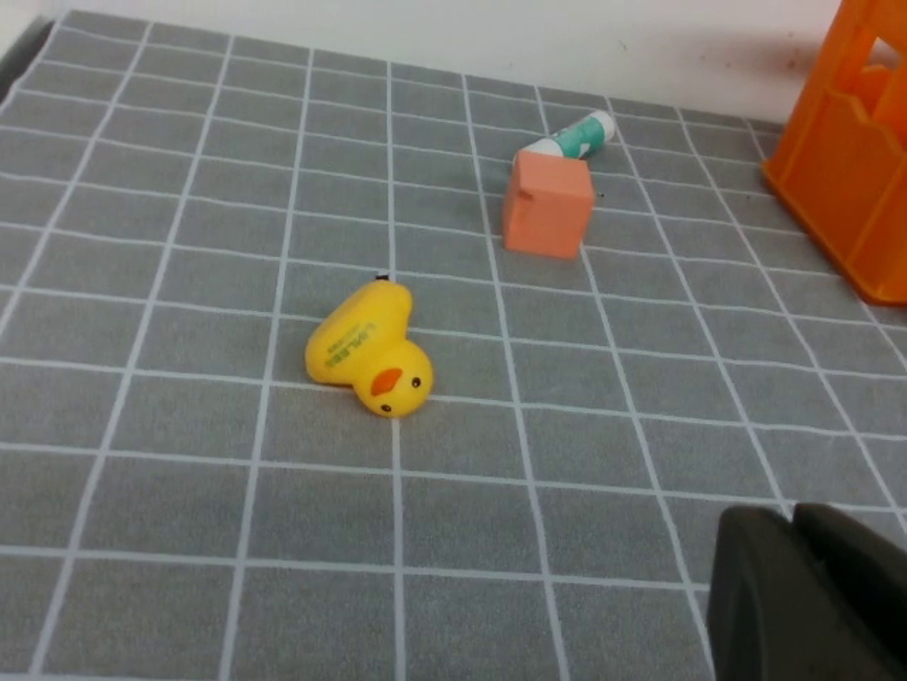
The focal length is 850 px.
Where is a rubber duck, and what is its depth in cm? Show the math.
Pixel: (360, 348)
Edge pixels: (329, 318), (432, 372)
Size in the image = √((432 − 329)² + (372 − 318)²) = 116 px
Real size ≈ 4.5 cm
Distance = focal length × real size ÷ size in the image = 850 × 4.5 ÷ 116 = 33.0 cm
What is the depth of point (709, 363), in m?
0.392
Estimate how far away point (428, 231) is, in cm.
43.3
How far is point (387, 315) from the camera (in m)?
0.327
